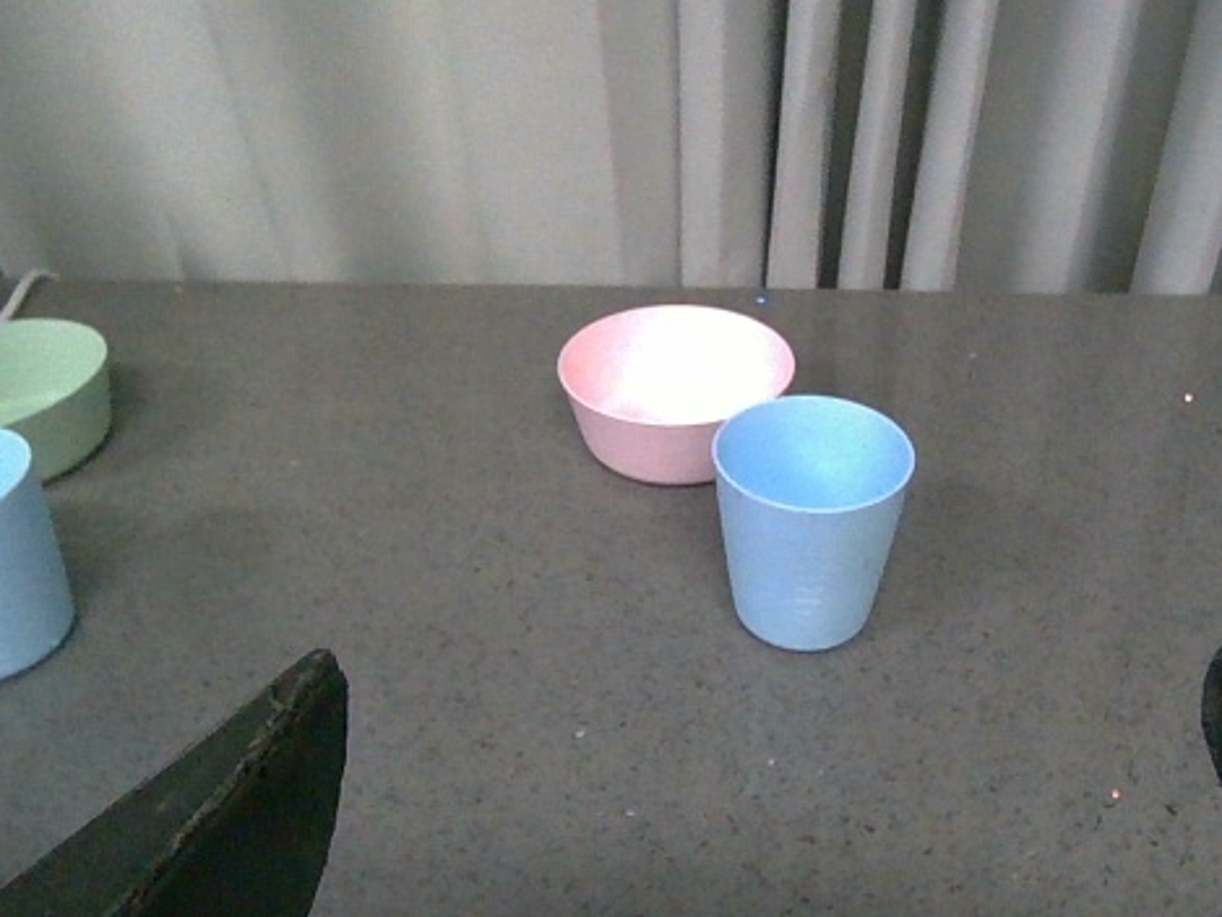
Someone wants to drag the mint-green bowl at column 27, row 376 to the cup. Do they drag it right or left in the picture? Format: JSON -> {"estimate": "right"}
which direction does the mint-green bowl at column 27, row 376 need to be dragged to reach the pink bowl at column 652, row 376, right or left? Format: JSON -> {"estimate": "right"}
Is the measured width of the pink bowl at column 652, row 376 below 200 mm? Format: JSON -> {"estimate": true}
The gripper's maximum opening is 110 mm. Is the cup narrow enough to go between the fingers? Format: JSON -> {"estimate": true}
